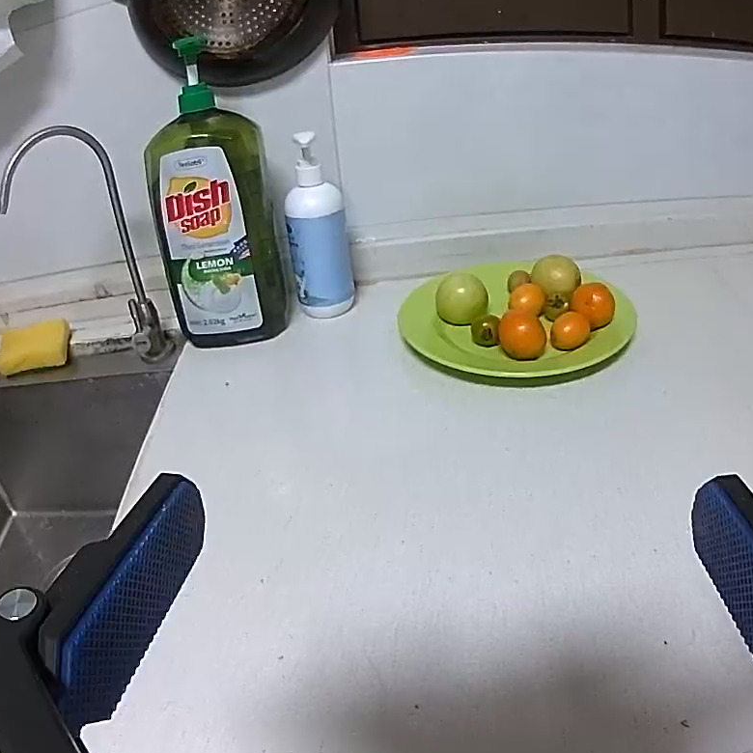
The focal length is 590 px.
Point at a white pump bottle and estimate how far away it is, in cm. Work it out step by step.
Location: (318, 235)
Edge pixels: (285, 229), (347, 221)
Span in the image = sqrt((347 - 285)^2 + (229 - 221)^2) = 63 px
Real span: about 6.1 cm
Distance from the camera = focal length * real span / span in the image = 590 * 6.1 / 63 = 57.1 cm
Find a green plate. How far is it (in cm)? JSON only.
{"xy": [436, 343], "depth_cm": 51.5}
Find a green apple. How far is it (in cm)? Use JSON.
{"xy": [462, 297], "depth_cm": 54.7}
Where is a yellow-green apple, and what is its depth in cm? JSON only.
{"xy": [554, 273], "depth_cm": 56.3}
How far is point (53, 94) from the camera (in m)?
0.522
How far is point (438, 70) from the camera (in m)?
0.594
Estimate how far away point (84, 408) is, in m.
0.555
